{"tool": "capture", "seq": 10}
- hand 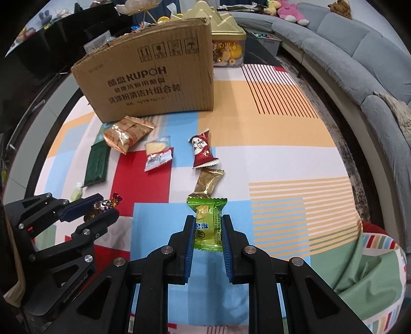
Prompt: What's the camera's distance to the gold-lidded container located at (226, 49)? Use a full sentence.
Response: From the lens, the gold-lidded container located at (226, 49) is about 29 cm away.

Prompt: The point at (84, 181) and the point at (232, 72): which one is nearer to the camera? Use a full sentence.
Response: Between the point at (84, 181) and the point at (232, 72), the one more in the foreground is the point at (84, 181).

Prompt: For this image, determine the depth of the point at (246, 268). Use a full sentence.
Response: From the lens, the point at (246, 268) is about 7 cm away.

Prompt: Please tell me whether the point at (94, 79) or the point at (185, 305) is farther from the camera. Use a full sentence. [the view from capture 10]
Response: Of the point at (94, 79) and the point at (185, 305), the one with the larger depth is the point at (94, 79).

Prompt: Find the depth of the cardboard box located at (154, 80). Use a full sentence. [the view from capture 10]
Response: Looking through the camera, the cardboard box located at (154, 80) is about 19 cm away.

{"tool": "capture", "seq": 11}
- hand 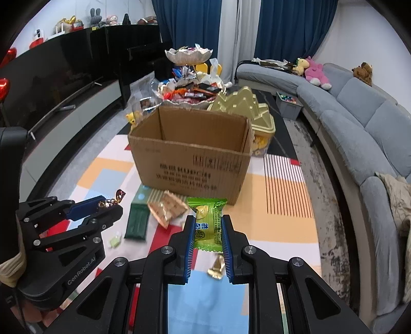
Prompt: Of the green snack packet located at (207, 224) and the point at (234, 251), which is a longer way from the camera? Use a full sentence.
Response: Comparing how far the green snack packet located at (207, 224) and the point at (234, 251) are from the camera, the farther is the green snack packet located at (207, 224).

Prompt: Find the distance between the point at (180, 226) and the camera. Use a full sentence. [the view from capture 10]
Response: The camera's distance to the point at (180, 226) comes out to 18 cm.

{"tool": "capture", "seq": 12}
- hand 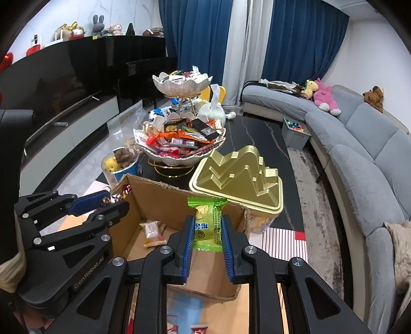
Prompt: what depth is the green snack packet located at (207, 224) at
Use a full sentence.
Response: The distance from the camera to the green snack packet located at (207, 224) is 12 cm.

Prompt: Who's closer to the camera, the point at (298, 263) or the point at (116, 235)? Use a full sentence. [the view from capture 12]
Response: The point at (298, 263) and the point at (116, 235) differ in depth, and the closer of them is the point at (298, 263).

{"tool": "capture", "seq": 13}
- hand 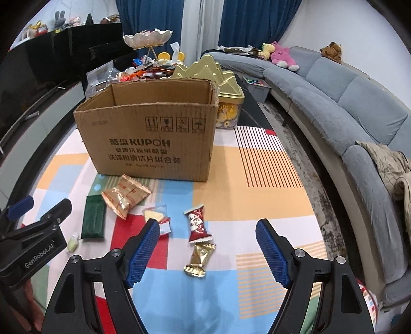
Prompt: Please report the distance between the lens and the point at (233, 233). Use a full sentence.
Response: The camera's distance to the point at (233, 233) comes out to 24 cm.

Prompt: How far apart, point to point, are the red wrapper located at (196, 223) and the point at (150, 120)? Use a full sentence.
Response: Measured in 3D, the distance from the red wrapper located at (196, 223) to the point at (150, 120) is 16 cm.

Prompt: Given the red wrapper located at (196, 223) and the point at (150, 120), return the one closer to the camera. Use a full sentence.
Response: The red wrapper located at (196, 223) and the point at (150, 120) differ in depth, and the closer of them is the point at (150, 120).

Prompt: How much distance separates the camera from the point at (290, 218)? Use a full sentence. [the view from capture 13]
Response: The point at (290, 218) sits 26 cm from the camera.

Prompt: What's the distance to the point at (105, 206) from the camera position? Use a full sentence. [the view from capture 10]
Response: The distance from the camera to the point at (105, 206) is 14 cm.

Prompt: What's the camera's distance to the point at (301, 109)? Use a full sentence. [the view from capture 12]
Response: The range from the camera to the point at (301, 109) is 141 cm.

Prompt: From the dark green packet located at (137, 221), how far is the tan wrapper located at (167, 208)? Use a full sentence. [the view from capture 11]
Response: The estimated distance from the tan wrapper located at (167, 208) to the dark green packet located at (137, 221) is 8 cm.

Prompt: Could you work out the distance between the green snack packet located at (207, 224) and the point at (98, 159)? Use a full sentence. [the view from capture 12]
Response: The green snack packet located at (207, 224) and the point at (98, 159) sit about 142 cm from each other.

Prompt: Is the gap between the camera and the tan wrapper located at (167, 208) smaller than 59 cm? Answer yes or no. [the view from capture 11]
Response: Yes

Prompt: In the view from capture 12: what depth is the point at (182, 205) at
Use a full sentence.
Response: The point at (182, 205) has a depth from the camera of 28 cm.

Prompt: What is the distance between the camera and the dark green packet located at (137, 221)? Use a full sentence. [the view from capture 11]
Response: Measured from the camera, the dark green packet located at (137, 221) is 31 cm away.

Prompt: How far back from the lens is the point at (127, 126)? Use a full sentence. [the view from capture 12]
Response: Looking through the camera, the point at (127, 126) is about 48 cm away.

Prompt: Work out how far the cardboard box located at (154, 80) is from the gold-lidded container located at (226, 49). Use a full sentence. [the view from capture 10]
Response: The distance from the cardboard box located at (154, 80) to the gold-lidded container located at (226, 49) is 23 cm.

